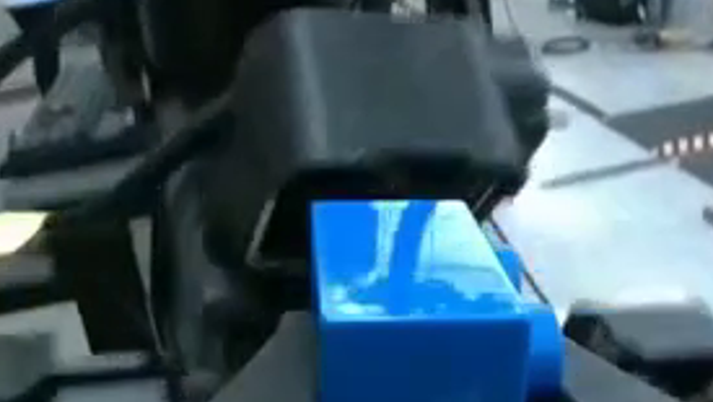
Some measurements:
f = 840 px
Input: i need the depth for the blue block seen at [410, 379]
Use millimeters.
Output: approximately 82mm
Input: i need the depth for the spot at [519, 333]
Use millimeters.
Output: approximately 82mm
Input: i need the depth for the spot at [574, 89]
Use millimeters.
Output: approximately 4318mm
Input: i need the depth for the spot at [105, 102]
Use millimeters.
Output: approximately 1043mm
